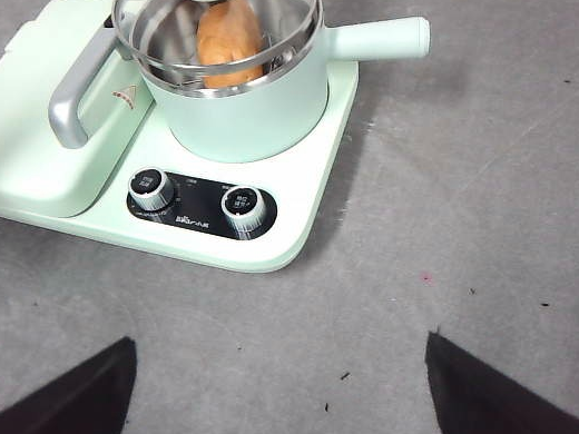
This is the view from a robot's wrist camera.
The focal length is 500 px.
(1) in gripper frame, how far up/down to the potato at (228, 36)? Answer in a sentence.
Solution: The gripper's vertical error to the potato at (228, 36), expressed in its own frame, is 7.3 centimetres up.
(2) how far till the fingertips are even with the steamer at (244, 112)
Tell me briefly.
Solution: About 28.9 centimetres along the axis.
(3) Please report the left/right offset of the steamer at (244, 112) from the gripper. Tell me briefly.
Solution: 2.8 centimetres left to line up with the steamer at (244, 112).
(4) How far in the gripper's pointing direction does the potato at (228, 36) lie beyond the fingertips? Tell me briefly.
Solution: Close to 31.2 centimetres.
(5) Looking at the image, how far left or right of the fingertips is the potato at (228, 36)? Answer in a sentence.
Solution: My estimate is 4.0 centimetres left.
